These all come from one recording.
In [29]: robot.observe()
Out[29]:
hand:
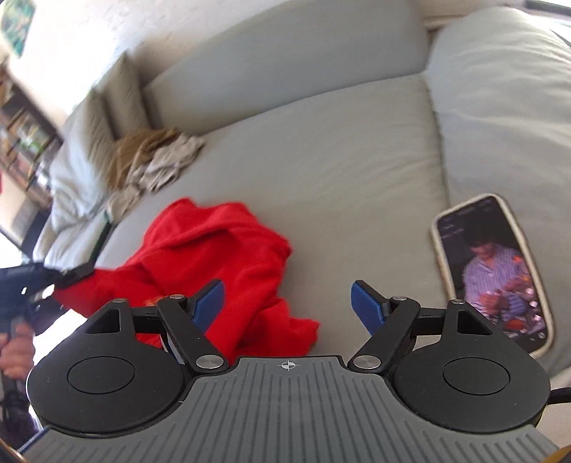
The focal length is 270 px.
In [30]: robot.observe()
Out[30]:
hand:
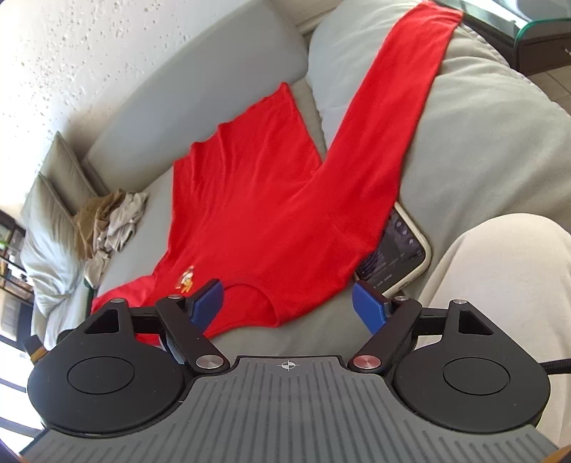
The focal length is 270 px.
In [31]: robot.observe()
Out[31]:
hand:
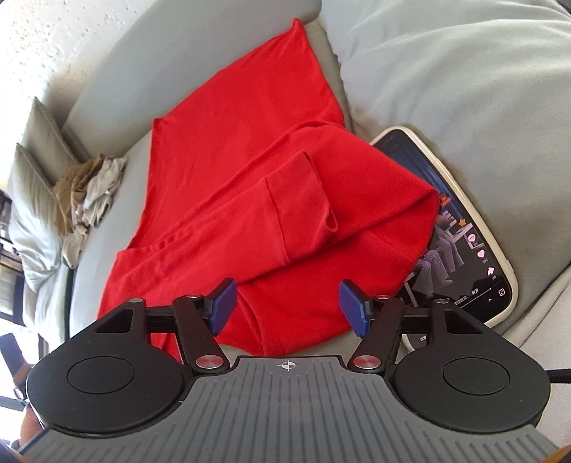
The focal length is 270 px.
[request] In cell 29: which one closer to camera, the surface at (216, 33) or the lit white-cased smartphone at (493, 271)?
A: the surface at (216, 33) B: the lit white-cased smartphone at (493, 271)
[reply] B
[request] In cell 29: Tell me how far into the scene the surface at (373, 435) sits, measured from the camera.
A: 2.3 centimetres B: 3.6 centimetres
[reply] B
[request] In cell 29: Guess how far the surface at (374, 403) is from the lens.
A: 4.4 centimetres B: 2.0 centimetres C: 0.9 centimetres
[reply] A
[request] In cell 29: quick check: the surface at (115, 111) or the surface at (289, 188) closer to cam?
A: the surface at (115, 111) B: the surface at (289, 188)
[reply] B
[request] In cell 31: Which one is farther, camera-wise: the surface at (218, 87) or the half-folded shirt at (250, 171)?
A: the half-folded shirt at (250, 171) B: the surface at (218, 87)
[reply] B
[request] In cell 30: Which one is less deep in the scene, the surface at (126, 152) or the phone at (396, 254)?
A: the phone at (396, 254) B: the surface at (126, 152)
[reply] A
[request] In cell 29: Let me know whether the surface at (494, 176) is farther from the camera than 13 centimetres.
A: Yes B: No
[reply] A
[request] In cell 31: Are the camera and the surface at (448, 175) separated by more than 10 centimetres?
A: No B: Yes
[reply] B
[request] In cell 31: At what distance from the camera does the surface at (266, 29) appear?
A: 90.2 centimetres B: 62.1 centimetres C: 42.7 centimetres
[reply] C
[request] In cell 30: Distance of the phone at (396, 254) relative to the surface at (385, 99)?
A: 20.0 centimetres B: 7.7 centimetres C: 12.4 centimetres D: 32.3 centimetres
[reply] A
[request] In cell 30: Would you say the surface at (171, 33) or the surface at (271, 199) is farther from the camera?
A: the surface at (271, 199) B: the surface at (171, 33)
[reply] B
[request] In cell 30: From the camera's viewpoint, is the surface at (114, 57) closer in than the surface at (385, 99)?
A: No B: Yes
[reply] A
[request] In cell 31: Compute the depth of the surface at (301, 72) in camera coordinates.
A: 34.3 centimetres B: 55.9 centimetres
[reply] A
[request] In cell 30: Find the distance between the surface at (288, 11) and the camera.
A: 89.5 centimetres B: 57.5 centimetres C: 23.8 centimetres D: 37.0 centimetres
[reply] B
